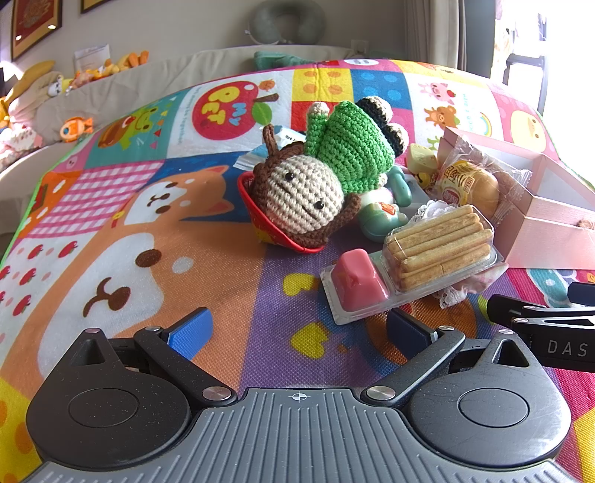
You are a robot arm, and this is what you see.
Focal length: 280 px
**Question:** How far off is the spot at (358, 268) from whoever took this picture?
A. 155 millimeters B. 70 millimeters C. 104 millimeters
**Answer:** A

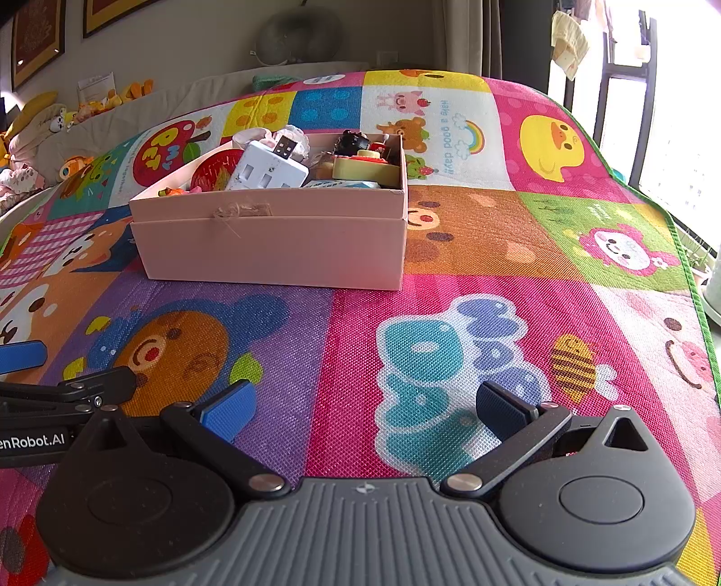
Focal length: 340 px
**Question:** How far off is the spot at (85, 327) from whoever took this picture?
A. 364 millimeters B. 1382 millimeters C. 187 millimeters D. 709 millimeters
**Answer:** C

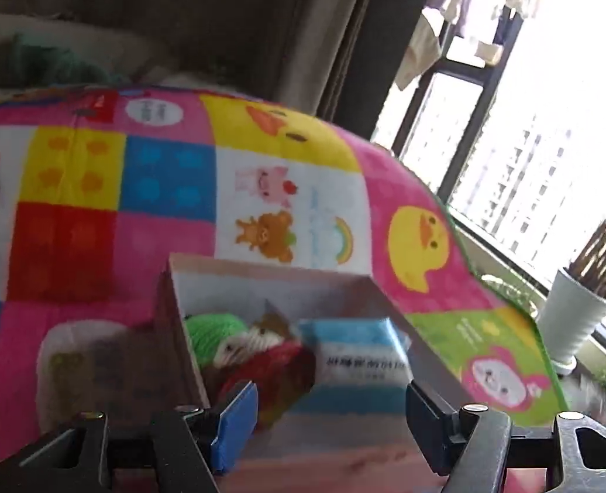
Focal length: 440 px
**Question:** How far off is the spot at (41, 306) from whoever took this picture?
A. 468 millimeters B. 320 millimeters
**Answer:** B

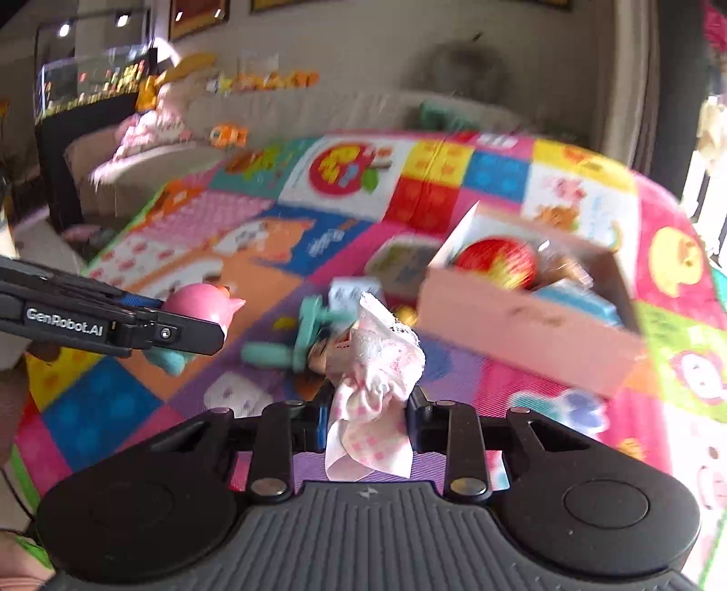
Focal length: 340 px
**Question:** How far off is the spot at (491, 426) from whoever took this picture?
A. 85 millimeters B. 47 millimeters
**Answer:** A

